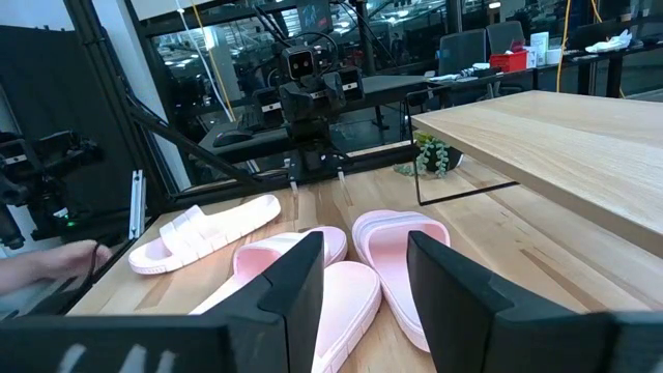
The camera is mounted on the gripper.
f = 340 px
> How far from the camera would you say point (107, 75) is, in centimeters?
64.9 cm
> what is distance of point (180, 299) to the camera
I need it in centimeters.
42.7 cm
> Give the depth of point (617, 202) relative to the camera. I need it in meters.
0.182 m
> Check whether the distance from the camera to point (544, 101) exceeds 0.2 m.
yes
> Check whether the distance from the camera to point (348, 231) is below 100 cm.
yes
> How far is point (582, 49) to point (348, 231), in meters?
2.872 m
